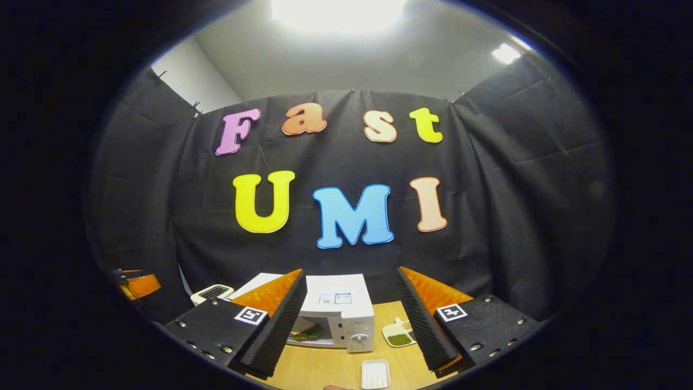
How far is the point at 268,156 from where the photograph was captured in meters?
0.734

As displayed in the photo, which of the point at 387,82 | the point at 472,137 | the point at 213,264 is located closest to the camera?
the point at 213,264

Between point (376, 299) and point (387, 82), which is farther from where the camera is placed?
point (387, 82)

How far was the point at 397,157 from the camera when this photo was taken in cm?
79.7

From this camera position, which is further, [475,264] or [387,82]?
[387,82]

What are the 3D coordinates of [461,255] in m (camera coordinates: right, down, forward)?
(0.595, 0.337, 0.715)

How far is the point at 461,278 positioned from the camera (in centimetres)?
69.5

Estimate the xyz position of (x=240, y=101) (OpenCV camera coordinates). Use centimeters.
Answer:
(-143.6, -147.4, 159.4)

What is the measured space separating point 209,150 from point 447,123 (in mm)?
1413

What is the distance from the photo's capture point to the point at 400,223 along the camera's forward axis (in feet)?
2.481

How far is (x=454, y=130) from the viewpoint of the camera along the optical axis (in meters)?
0.831

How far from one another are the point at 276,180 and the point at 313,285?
0.516m

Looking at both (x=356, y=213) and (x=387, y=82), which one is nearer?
(x=356, y=213)

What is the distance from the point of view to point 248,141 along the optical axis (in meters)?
0.733

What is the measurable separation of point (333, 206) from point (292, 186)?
210 mm

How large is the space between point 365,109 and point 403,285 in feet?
3.109

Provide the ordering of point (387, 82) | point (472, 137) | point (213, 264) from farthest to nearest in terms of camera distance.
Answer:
point (387, 82), point (472, 137), point (213, 264)

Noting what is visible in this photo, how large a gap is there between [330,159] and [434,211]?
56.9 cm

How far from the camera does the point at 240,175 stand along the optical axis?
2.315 feet

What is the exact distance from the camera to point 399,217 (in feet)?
2.491

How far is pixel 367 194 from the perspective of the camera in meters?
0.760

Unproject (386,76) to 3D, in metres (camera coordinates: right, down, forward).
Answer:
(0.475, -1.697, 1.555)

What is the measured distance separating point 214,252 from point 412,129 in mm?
1277
